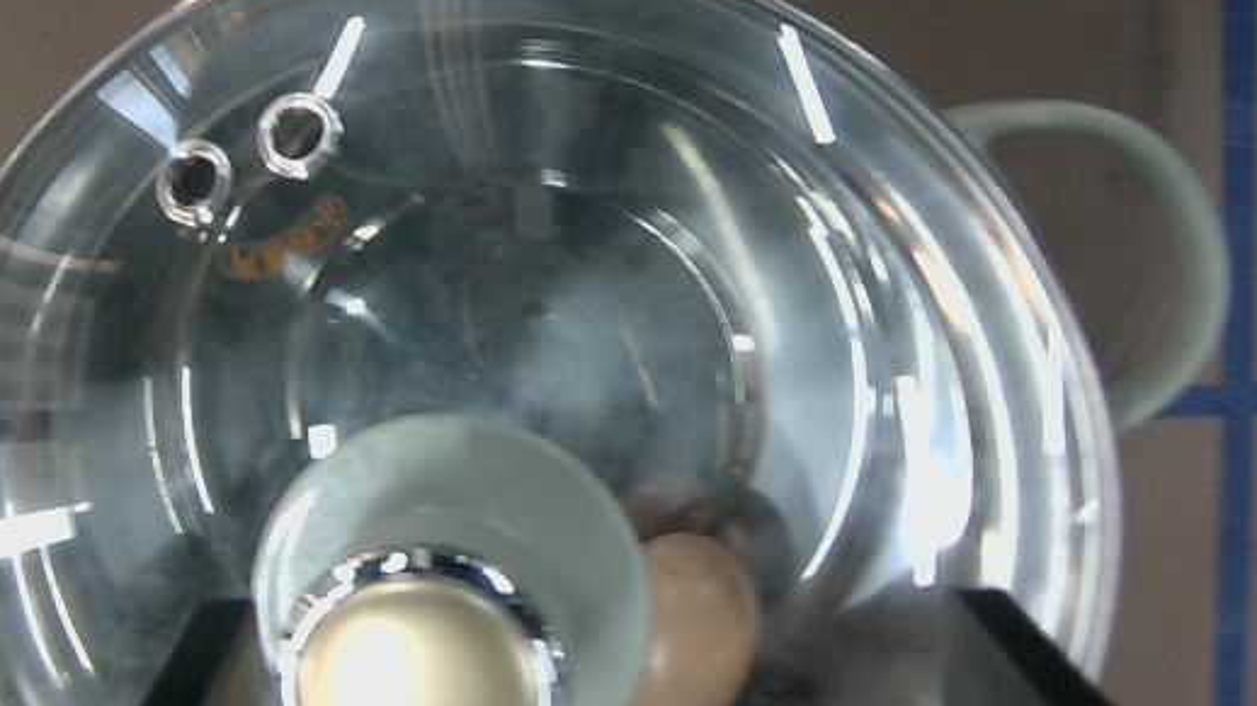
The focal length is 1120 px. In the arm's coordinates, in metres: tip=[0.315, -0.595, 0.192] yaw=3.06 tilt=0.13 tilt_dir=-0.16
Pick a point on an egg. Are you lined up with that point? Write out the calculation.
Egg: pixel (704, 641)
Going straight down, the gripper lands at: (598, 582)
Offset right in the image ≈ 0.019 m
Offset up in the image ≈ -0.054 m
Image right, in the arm's axes = (cos(yaw), sin(yaw)) = (cos(3.06), sin(3.06)) = (-0.997, 0.082)
Image up, in the arm's axes = (-sin(yaw), cos(yaw)) = (-0.082, -0.997)
Move = offset right × image right + offset up × image up = 0.019 × (-0.997, 0.082) + (-0.054) × (-0.082, -0.997) = (-0.015, 0.055) m
Target = tip + move = (0.315, -0.595) + (-0.015, 0.055) = (0.300, -0.540) m
Distance to move = √((-0.015)² + 0.055²) = 0.057 m
Lined up (within 0.02 m)? 0.057 ≥ 0.02, so no
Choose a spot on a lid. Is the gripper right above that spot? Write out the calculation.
Lid: pixel (797, 340)
Going straight down, the gripper lands at: (598, 582)
Offset right in the image ≈ 0.042 m
Offset up in the image ≈ 0.017 m
Image right, in the arm's axes = (cos(yaw), sin(yaw)) = (cos(3.06), sin(3.06)) = (-0.997, 0.082)
Image up, in the arm's axes = (-sin(yaw), cos(yaw)) = (-0.082, -0.997)
Move = offset right × image right + offset up × image up = 0.042 × (-0.997, 0.082) + 0.017 × (-0.082, -0.997) = (-0.043, -0.014) m
Target = tip + move = (0.315, -0.595) + (-0.043, -0.014) = (0.272, -0.609) m
Distance to move = √((-0.043)² + (-0.014)²) = 0.045 m
Lined up (within 0.02 m)? 0.045 ≥ 0.02, so no
